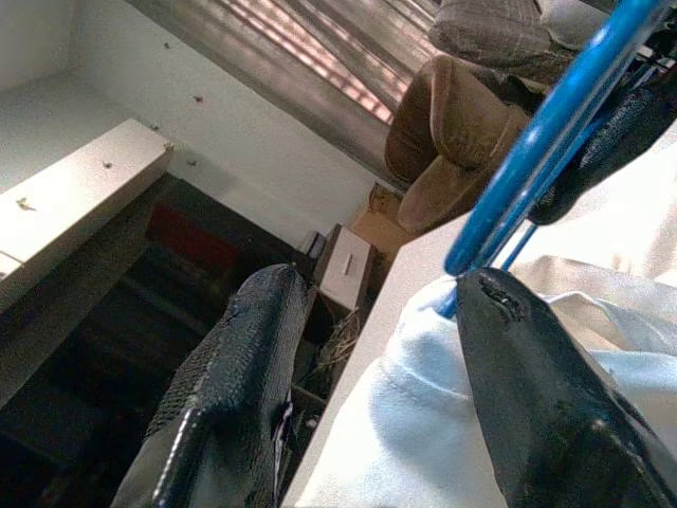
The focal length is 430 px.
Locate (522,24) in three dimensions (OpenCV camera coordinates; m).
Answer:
(0.366, -0.465, 0.855)

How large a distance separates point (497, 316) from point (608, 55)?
0.056 metres

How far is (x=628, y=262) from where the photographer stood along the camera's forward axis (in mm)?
319

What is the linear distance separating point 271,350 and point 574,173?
12.1cm

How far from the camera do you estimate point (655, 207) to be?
0.328 meters

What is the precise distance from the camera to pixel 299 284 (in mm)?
96

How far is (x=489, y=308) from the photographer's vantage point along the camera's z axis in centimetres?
7.9

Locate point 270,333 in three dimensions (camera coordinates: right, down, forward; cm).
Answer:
(-1.2, 1.3, 7.0)

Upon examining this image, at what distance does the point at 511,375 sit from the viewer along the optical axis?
0.069 metres

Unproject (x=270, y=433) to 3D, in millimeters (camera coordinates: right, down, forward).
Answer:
(-11, 27, 65)

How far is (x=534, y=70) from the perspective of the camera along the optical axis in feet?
2.764

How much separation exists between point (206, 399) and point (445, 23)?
3.197 feet

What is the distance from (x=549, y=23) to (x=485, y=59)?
125mm

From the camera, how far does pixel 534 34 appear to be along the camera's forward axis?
0.831m

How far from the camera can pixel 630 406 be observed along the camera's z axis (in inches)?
2.37

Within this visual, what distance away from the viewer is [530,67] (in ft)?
2.759

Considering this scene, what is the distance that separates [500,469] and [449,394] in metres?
0.030

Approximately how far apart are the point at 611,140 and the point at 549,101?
0.058 metres
